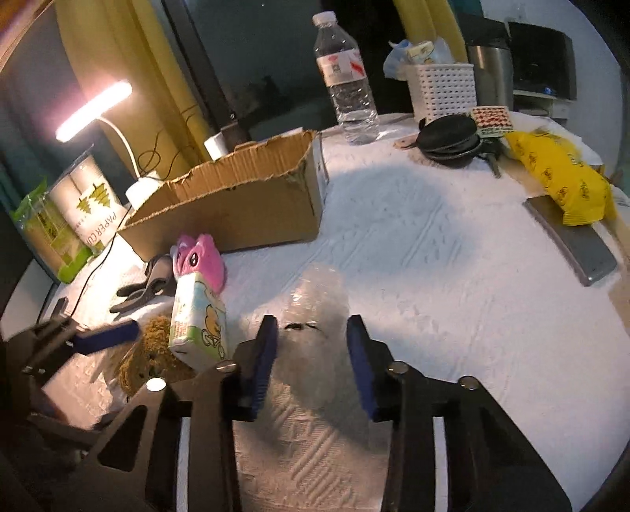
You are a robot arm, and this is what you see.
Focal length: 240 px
Input: distance from camera to the spot at [206, 451]?
A. 21 mm
B. 41 mm
Output: B
Input: For this image, determine the depth of the spot at [195, 338].
A. 216 mm
B. 126 mm
Output: B
Input: Estimate the distance between the camera and the spot at [329, 159].
A. 1315 mm
B. 334 mm
C. 663 mm
Output: B
Input: The spot at [488, 111] is how far from the spot at [302, 329]?
A. 748 mm
B. 525 mm
C. 369 mm
D. 259 mm
Output: C
